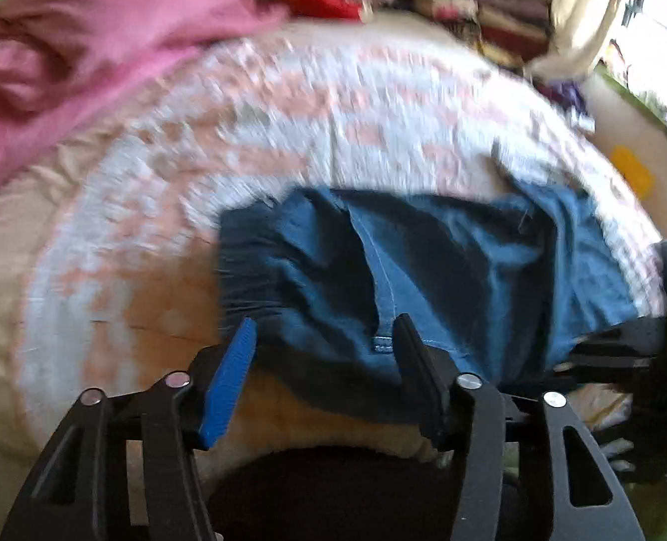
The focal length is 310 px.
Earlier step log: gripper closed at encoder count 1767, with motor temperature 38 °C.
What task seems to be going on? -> handling or folding clothing
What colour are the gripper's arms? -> mostly black
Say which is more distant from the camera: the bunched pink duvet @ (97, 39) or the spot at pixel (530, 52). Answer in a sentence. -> The spot at pixel (530, 52) is further away.
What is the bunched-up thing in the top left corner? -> pink fabric, perhaps bedding
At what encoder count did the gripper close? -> 1767
